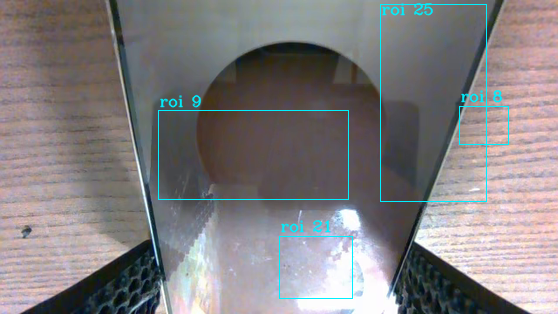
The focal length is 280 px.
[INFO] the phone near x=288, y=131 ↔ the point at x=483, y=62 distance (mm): 53
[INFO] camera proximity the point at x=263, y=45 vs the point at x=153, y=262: point at x=263, y=45
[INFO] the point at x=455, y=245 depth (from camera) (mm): 101
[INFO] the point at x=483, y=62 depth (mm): 71
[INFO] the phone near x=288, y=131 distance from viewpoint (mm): 78
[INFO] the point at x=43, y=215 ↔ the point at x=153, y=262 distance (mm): 38
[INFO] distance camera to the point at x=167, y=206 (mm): 88
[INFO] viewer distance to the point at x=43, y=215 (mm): 89
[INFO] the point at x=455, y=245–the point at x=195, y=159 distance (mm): 95
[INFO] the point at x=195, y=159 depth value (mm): 81
